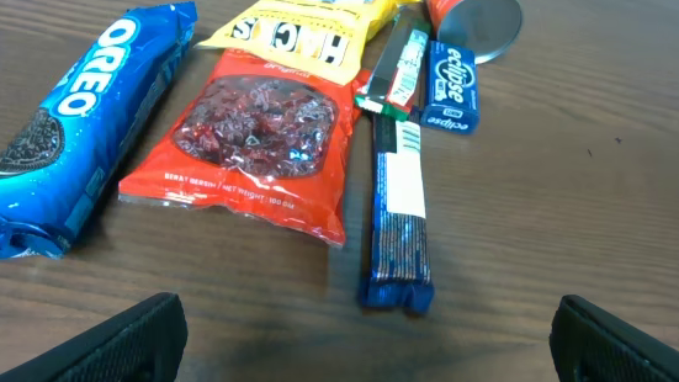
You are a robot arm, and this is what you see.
- Please state the horizontal and vertical adjustment that aligns the gripper's axis with the yellow packet at column 306, row 27. A rough figure will do. Reply in plain English.
- In the wrist camera view, aligning the jaws with the yellow packet at column 306, row 27 takes a move of 40 mm to the left and 42 mm up.
- Is the blue Eclipse gum pack at column 451, row 113 at a distance of less than 100 mm from the tips of the gripper fingers? (yes/no)
- No.
- How much lateral travel brings the tool tip in line with the blue Oreo packet at column 37, row 187? A rough figure will do. Reply in plain English.
- The left/right displacement of the blue Oreo packet at column 37, row 187 relative to the tool tip is 140 mm to the left.
